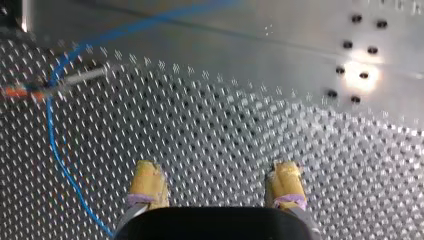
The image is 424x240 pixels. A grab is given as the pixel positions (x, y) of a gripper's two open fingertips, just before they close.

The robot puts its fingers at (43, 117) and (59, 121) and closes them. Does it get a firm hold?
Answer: Yes

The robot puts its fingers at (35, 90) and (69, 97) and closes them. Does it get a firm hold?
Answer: No

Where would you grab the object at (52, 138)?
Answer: [[46, 125], [60, 124]]

